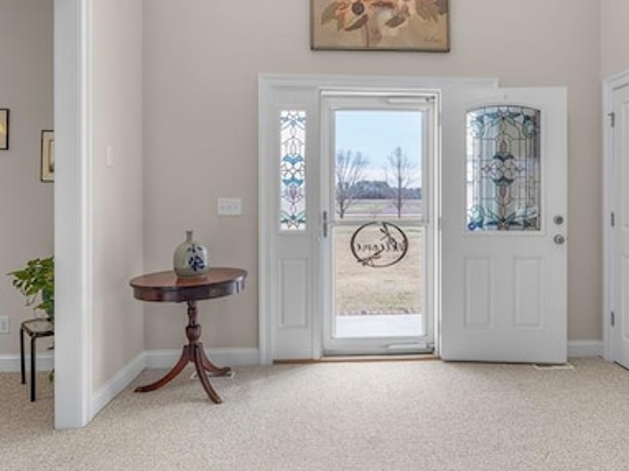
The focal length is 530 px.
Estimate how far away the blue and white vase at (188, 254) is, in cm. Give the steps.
Endpoints: (190, 230), (190, 277)
Actual span: about 29.3 cm
Span in the image = 277 - 230 = 47 px
Depth = focal length * actual span / span in the image = 530 * 29.3 / 47 = 330.4 cm
